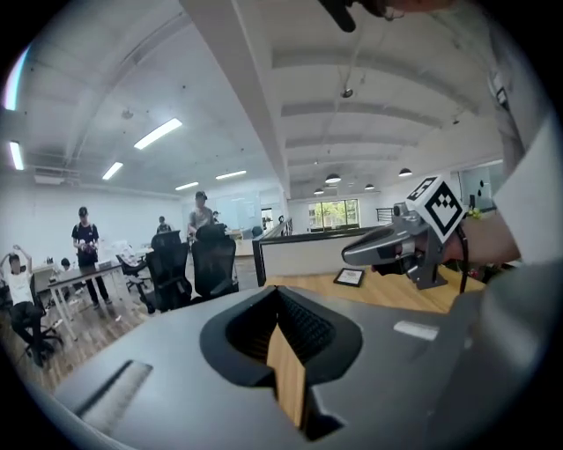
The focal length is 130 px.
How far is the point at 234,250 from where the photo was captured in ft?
4.10

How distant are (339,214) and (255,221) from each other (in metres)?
4.42

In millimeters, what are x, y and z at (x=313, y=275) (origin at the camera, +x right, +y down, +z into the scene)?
(223, 353, 888)

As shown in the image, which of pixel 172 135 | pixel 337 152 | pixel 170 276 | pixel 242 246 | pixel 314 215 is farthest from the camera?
pixel 314 215

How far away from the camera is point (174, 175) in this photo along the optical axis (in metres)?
4.99

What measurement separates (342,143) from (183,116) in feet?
16.86

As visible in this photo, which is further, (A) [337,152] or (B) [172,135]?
(A) [337,152]

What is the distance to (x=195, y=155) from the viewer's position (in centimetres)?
404.8

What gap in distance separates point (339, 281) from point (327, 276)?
124mm

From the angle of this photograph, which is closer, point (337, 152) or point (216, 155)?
point (216, 155)

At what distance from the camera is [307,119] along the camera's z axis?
3263 millimetres

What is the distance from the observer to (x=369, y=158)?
5438 mm

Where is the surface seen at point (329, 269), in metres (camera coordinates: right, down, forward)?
(0.349, 0.324, 0.902)

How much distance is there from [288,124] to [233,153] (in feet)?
7.70

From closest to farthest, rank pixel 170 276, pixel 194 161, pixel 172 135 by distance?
pixel 170 276 < pixel 172 135 < pixel 194 161

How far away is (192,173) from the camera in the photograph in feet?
17.43

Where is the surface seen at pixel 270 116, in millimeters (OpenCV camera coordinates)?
(-115, -1115, 1142)

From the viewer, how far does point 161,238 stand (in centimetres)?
99.7

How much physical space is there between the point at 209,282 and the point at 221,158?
5.03 metres

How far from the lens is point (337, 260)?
0.89 metres

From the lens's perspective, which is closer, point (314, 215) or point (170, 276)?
point (170, 276)

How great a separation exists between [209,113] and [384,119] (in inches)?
203.57

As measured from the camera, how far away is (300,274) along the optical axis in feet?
3.03
